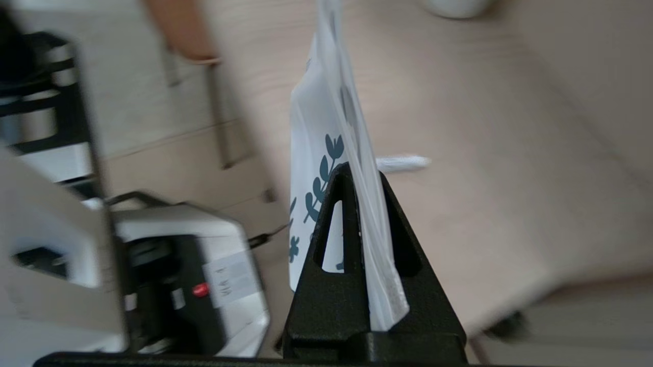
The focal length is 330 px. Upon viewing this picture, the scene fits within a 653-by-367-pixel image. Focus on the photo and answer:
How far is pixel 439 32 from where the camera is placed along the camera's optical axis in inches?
16.28

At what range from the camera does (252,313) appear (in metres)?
0.717

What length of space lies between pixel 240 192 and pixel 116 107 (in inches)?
22.66

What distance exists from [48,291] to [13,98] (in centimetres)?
36.8

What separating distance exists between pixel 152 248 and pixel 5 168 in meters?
0.575

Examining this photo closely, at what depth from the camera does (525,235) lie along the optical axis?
0.314m

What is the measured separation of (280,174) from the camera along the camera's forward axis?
12.66 inches

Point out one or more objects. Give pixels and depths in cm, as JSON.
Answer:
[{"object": "bag", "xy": [326, 128], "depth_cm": 15.2}]

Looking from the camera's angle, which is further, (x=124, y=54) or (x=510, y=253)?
(x=124, y=54)

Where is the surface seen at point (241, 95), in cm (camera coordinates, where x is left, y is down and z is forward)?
(9.7, -9.8, 36.1)

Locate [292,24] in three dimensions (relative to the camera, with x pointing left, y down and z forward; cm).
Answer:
(4.4, -18.7, 38.4)

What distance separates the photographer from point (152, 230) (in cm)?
76.4

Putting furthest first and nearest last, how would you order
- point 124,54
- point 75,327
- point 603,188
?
point 124,54
point 603,188
point 75,327

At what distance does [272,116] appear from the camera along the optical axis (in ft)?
1.104

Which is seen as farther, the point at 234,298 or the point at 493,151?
the point at 234,298

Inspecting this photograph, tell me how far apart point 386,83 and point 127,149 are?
3.531ft

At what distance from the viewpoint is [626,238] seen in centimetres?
32.7

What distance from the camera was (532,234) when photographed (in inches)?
12.42
